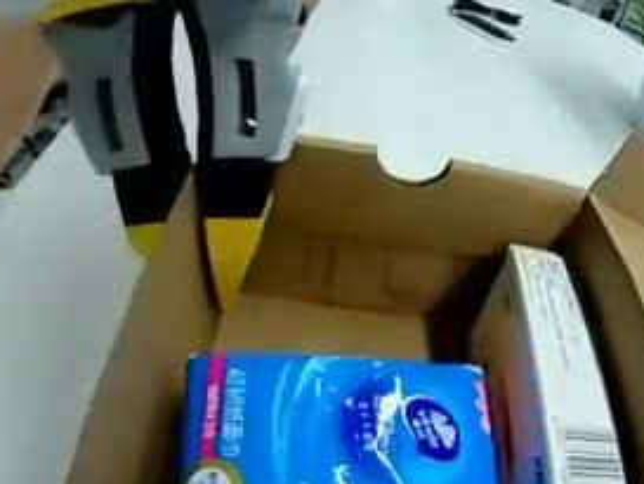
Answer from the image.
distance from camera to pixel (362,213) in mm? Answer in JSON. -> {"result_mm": 204}
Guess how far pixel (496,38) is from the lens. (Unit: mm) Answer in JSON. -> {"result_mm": 747}
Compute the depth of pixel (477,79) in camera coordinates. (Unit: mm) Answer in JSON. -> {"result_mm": 551}
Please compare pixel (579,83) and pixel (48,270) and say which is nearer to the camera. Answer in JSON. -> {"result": "pixel (48,270)"}
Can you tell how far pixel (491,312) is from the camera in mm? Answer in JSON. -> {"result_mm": 203}
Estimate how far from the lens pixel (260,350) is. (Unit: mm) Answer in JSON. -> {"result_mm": 217}
